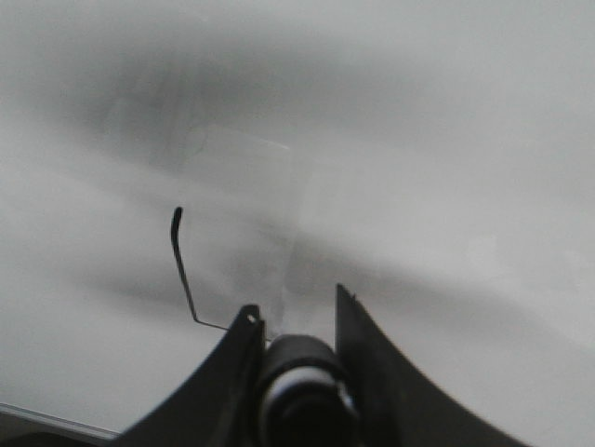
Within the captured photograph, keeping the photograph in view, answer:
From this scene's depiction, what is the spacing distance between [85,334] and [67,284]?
0.119 ft

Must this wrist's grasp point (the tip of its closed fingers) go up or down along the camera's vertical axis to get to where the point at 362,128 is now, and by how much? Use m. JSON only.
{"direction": "up", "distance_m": 0.060}

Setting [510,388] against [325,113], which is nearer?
[325,113]

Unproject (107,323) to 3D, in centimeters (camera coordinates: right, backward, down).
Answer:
(-9.2, -22.7, 5.4)

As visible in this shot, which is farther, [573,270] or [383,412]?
[573,270]

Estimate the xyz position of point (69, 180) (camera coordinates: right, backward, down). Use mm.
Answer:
(-86, -176, -12)

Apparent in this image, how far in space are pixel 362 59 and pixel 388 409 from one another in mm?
104

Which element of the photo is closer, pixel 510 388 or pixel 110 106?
pixel 110 106

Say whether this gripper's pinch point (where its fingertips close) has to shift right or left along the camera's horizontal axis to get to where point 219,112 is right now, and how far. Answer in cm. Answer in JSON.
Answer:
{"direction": "left", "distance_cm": 2.9}

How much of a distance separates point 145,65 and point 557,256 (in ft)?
0.529

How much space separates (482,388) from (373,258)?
3.78 inches

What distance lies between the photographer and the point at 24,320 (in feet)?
0.764

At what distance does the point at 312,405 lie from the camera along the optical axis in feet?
0.242

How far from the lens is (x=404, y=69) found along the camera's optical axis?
141 millimetres

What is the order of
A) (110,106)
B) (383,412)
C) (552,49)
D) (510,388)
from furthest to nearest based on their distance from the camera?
1. (510,388)
2. (110,106)
3. (552,49)
4. (383,412)

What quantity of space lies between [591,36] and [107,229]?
0.178 meters

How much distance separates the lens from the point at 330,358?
8.8 centimetres

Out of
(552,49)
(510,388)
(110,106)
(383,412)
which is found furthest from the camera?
(510,388)

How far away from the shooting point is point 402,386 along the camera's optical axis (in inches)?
2.95

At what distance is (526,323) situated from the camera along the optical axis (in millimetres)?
192

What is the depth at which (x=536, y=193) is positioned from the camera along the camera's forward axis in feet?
0.520

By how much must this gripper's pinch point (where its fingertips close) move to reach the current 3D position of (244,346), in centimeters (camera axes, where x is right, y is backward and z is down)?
(-1.3, 2.7, -0.6)

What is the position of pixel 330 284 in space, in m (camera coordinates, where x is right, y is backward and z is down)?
(0.016, -0.198, 0.031)

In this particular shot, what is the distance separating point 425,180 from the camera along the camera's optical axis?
16.2 cm

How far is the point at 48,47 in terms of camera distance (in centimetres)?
15.2

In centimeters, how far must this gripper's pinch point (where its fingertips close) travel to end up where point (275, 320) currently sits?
10.2

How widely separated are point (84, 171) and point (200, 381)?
12.2 cm
